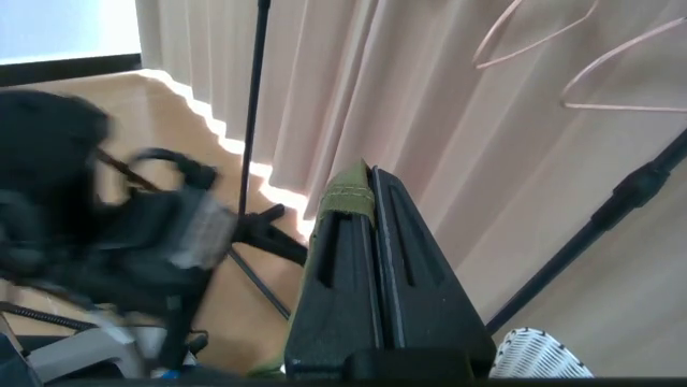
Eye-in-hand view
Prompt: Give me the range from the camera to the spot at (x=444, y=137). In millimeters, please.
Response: 792 mm, roughly.

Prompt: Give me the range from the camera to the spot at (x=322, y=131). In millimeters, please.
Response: 1058 mm, roughly.

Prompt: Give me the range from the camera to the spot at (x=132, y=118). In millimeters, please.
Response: 1435 mm, roughly.

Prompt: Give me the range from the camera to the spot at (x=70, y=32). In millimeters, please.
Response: 1580 mm, roughly.

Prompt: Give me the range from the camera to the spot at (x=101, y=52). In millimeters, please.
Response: 1670 mm, roughly.

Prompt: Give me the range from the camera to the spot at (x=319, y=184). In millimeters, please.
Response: 1169 mm, roughly.

